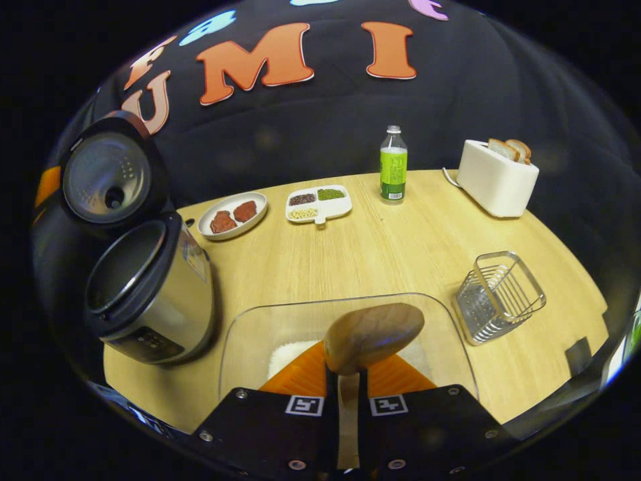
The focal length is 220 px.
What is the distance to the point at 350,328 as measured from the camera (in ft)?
0.286

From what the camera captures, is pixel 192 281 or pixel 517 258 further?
pixel 192 281

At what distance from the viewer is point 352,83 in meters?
0.479

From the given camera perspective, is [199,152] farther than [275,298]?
Yes

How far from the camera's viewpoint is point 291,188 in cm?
66.7

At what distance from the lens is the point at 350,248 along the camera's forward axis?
0.402 m

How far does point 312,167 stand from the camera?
69.8 centimetres

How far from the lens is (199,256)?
313 mm

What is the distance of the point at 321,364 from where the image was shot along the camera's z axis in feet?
0.335

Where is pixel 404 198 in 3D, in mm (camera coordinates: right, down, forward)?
(213, -125, 516)

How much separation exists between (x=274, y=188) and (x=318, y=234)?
337 mm

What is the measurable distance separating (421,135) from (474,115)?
252 millimetres

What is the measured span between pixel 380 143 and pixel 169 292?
0.710 metres

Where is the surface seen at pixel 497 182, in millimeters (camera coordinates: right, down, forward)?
(384, -150, 340)

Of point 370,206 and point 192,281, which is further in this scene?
point 370,206

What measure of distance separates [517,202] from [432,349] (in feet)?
1.410

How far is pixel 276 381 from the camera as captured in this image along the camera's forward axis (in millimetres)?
83

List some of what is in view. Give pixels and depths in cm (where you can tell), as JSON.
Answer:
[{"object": "wooden spoon", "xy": [374, 336], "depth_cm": 8.2}, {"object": "clear container", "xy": [250, 334]}]
